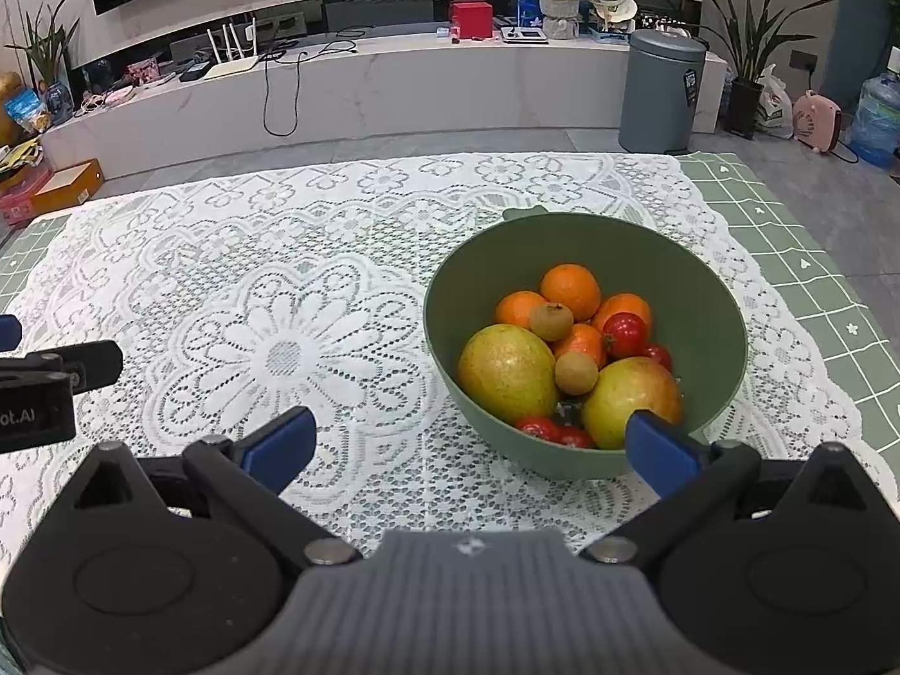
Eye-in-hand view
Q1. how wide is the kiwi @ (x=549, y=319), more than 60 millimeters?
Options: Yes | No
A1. No

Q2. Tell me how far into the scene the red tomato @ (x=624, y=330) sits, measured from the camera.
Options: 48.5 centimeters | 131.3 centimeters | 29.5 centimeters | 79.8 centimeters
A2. 29.5 centimeters

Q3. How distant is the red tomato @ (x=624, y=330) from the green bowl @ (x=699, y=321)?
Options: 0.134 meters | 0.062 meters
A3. 0.062 meters

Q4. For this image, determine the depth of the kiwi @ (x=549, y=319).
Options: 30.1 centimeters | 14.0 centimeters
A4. 30.1 centimeters

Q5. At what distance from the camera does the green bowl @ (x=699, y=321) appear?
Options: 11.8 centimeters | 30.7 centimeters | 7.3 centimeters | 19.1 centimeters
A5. 30.7 centimeters

